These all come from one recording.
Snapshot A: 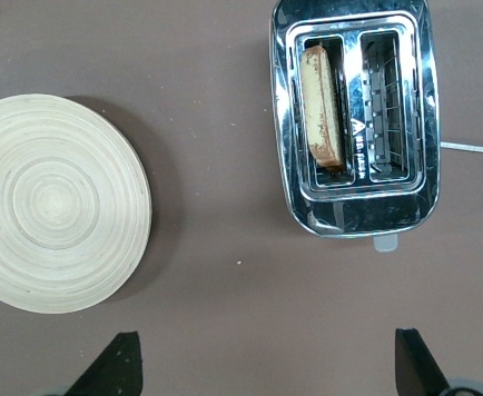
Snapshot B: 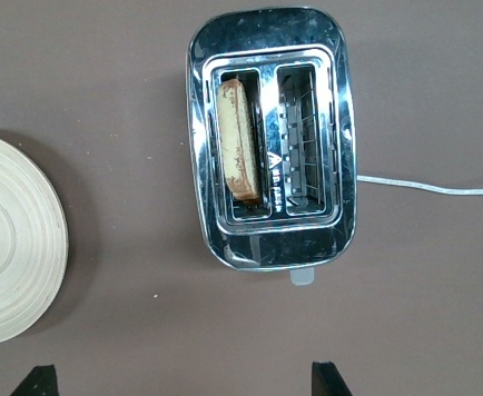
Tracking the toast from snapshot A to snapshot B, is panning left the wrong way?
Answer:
No
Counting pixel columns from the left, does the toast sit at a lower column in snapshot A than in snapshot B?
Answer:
No
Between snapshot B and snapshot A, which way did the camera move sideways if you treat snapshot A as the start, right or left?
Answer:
Right
